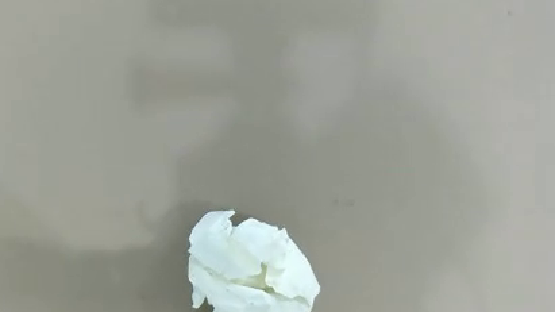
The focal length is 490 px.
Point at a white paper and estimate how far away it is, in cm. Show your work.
Location: (251, 270)
Edges: (188, 274), (316, 294)
Apparent span = sqrt((316 - 188)**2 + (294 - 274)**2) = 130 px
Real span ~ 4.3 cm
Depth = focal length * real span / apparent span = 490 * 4.3 / 130 = 16.2 cm
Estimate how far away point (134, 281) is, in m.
0.184
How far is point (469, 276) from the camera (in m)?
0.175
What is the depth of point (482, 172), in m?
0.166
